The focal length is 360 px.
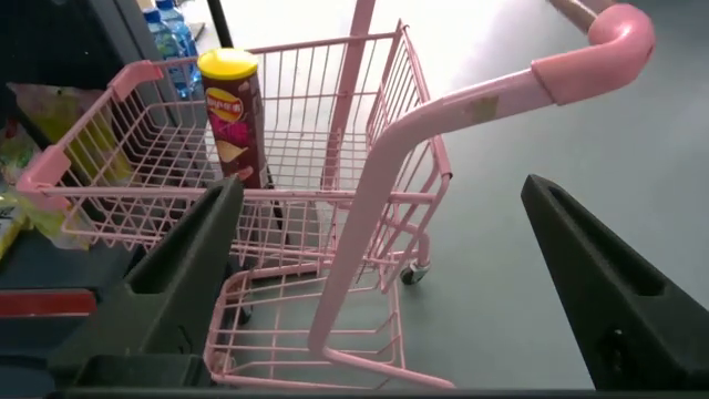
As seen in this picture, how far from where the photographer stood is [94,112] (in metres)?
0.424

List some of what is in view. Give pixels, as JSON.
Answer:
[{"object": "pink cart", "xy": [476, 111]}]

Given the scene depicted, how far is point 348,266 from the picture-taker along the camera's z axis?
0.330 meters

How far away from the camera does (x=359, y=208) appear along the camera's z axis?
0.901ft

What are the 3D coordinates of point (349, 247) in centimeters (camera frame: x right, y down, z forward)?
(-0.3, 4.3, 31.2)

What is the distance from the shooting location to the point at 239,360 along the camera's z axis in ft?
2.396

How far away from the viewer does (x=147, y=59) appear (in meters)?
0.535

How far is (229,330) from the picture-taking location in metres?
0.732

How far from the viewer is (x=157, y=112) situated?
0.552m

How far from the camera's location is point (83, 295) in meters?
0.464

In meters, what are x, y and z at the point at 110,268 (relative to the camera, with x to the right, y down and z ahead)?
(-0.328, 0.096, 0.485)
